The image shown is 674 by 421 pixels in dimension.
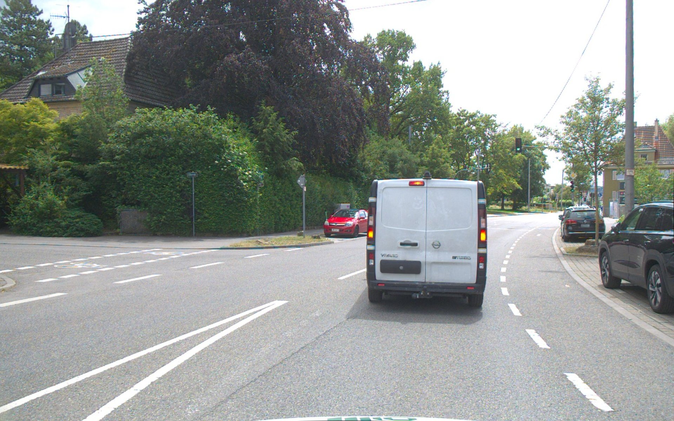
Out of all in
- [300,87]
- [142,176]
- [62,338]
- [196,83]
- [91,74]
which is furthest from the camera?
[300,87]

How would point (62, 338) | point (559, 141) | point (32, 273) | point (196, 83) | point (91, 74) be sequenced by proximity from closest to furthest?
point (62, 338) → point (32, 273) → point (559, 141) → point (91, 74) → point (196, 83)

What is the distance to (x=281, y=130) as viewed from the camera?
29889 millimetres

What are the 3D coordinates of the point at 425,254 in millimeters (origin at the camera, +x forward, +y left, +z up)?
(8333, -1224, -659)

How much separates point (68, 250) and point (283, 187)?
13.0 metres

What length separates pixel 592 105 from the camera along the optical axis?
20.5 m

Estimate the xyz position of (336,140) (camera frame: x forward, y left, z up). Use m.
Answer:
(34.80, 0.37, 3.91)

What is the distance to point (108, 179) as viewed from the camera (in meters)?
26.2

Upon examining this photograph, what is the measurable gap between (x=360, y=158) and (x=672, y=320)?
3657 cm

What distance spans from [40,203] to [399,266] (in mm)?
20449

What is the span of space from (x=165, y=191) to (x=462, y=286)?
19.6 meters

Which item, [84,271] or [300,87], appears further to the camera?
[300,87]

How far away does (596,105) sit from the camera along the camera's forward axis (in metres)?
20.3

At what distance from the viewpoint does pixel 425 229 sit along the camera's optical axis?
837 cm

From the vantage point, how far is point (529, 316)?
821cm

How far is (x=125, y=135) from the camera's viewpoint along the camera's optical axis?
1007 inches

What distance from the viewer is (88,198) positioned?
27.9 meters

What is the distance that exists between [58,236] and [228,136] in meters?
9.07

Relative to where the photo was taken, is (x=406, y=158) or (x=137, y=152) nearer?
(x=137, y=152)

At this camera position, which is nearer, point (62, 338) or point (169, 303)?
point (62, 338)

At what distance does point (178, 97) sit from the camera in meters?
37.2

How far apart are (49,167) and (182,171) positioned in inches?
222

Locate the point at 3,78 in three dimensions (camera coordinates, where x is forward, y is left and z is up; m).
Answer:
(58.06, 34.75, 12.60)
